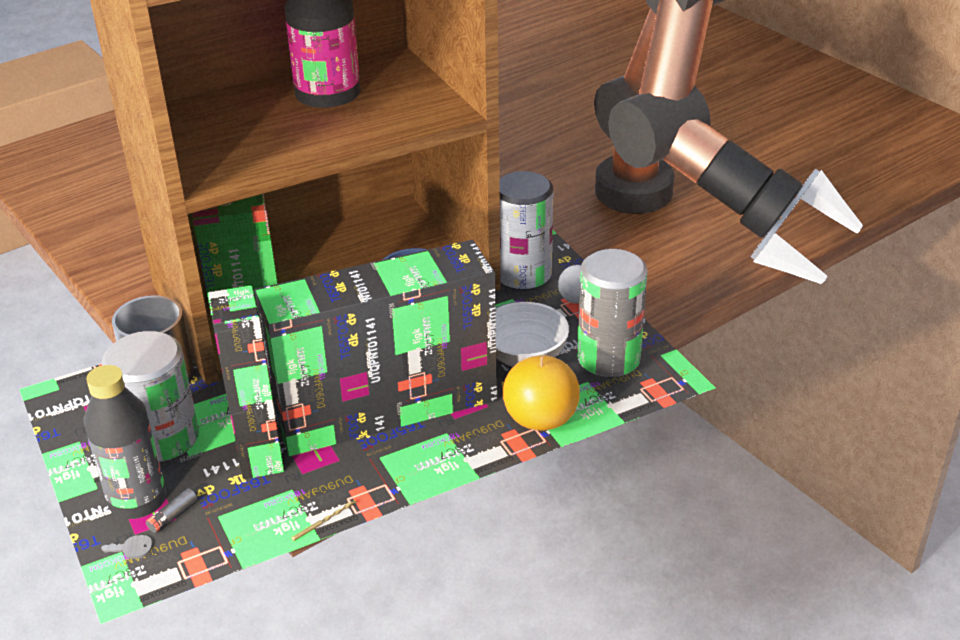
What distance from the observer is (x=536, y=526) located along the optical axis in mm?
2274

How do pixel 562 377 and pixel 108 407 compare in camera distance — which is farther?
pixel 562 377

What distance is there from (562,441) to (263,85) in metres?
0.504

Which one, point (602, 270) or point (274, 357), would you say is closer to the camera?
point (274, 357)

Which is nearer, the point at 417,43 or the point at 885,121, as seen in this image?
the point at 417,43

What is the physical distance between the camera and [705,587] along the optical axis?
2156 millimetres

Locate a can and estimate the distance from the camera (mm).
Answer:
(158, 388), 1157 mm

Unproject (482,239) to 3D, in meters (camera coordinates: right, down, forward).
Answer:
(0.003, -0.089, 1.391)

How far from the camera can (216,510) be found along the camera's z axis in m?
1.162

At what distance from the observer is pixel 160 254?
131.9 cm

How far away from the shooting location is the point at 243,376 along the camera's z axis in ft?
3.669

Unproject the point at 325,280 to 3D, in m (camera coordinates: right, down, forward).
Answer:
(-0.144, -0.037, 1.168)

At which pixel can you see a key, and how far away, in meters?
(132,547), 1.123 meters

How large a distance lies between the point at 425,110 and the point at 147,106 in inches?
12.03

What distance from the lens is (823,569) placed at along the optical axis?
7.160 feet

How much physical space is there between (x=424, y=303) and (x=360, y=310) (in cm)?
6.2

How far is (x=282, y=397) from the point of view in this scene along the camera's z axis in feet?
3.838

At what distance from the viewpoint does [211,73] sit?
133.4 cm

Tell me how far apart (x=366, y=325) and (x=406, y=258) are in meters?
0.082
